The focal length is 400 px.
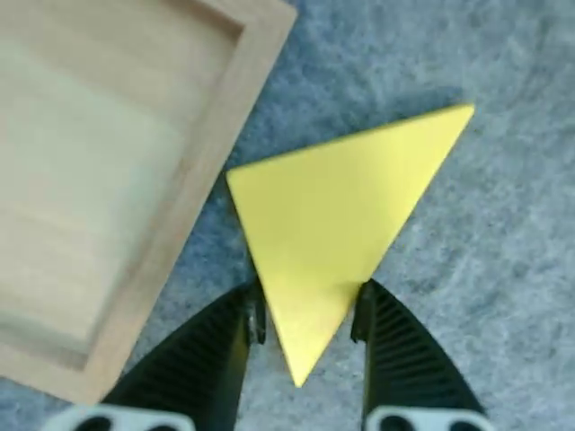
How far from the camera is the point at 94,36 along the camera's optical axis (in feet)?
0.33

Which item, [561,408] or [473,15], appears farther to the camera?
[561,408]

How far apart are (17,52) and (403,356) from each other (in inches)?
4.63

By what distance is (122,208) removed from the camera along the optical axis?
11.0cm

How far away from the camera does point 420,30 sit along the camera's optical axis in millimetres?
109

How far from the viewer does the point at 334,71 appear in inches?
4.30

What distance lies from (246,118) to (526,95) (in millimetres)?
80

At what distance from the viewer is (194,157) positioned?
10.4 cm

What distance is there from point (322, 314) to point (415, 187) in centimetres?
4.4

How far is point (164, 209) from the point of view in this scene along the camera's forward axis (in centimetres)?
10.7

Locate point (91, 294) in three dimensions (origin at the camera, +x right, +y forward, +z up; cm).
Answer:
(-5.8, 11.4, -2.2)

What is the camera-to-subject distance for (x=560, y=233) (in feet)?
0.41

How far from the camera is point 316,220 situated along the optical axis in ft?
0.35

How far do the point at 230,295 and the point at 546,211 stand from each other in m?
0.10

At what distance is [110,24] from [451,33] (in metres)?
0.09

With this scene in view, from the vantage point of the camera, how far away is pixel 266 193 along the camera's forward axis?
105 mm

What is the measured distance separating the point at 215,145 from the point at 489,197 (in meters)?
0.08

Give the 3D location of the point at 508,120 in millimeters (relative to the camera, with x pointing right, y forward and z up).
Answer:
(60, 117, 27)

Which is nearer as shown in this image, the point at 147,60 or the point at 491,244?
the point at 147,60

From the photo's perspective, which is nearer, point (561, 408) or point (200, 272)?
point (200, 272)

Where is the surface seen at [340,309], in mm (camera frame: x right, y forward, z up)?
(12, 115, -27)
